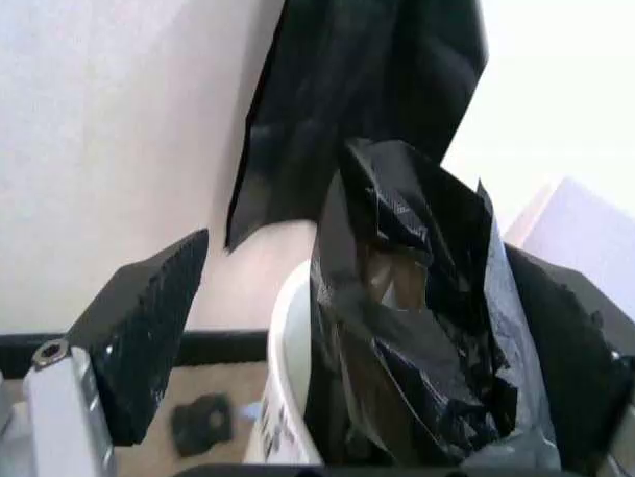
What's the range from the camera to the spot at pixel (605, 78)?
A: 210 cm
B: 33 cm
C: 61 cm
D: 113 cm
C: 61 cm
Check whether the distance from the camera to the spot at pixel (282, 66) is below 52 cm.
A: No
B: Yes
B: Yes
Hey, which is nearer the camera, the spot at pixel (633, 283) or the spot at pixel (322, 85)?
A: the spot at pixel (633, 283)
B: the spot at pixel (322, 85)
B: the spot at pixel (322, 85)
